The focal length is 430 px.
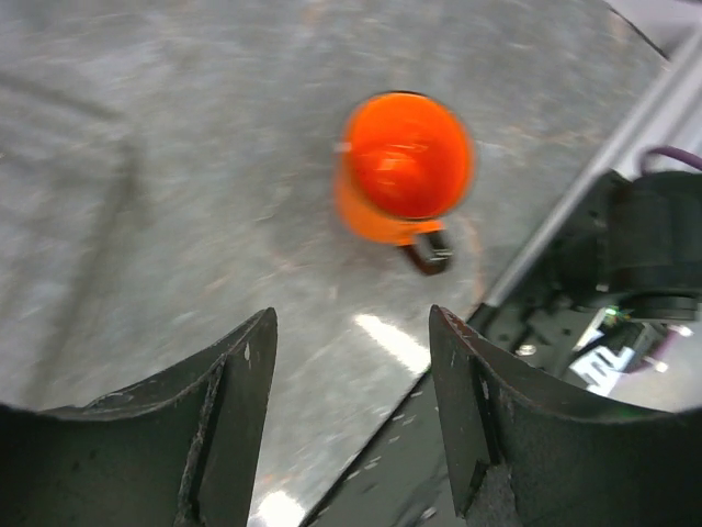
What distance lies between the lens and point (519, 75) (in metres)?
0.39

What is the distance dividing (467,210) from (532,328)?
0.11m

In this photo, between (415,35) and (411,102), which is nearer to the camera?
(411,102)

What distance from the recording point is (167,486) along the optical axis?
0.07m

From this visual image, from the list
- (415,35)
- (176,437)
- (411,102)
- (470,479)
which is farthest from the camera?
(415,35)

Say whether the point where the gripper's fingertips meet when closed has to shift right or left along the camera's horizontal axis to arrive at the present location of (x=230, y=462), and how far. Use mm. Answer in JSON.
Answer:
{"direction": "left", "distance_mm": 27}

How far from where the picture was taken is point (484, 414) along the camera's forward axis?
0.09 m

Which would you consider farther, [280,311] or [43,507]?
[280,311]

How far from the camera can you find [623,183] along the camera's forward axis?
0.26 meters

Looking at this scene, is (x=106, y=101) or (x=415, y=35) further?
(x=415, y=35)

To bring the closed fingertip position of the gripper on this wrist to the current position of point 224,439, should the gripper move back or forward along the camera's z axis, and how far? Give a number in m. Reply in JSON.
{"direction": "back", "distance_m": 0.058}

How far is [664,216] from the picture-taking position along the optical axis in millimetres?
234

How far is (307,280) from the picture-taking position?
33.4cm

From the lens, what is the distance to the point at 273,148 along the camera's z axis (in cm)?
34.6

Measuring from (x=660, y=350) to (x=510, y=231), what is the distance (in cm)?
16.8

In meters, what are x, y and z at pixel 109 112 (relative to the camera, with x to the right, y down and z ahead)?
(-0.193, -0.118, 0.331)

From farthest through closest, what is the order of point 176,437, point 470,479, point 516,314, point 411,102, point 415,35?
point 415,35 > point 516,314 > point 411,102 > point 470,479 > point 176,437

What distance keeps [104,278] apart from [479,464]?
30.7 cm

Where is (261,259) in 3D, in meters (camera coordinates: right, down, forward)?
(-0.073, -0.004, 0.331)

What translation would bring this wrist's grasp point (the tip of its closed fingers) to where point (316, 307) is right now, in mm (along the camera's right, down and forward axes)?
(-30, 14, 182)

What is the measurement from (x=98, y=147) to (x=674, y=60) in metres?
0.53

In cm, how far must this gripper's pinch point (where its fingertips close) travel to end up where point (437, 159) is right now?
17.8

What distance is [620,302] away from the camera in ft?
0.86

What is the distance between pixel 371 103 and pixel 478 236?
0.15 m

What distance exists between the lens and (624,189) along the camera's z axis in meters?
0.25

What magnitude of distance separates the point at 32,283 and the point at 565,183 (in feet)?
1.42

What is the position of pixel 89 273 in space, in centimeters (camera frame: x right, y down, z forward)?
(-19.5, 0.6, 31.0)
